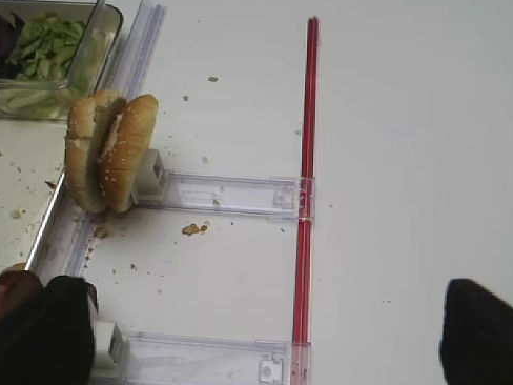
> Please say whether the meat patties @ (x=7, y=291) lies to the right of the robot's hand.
no
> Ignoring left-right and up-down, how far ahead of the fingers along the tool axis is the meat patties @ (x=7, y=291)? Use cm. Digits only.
15.3
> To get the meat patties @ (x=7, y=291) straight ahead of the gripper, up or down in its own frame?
down
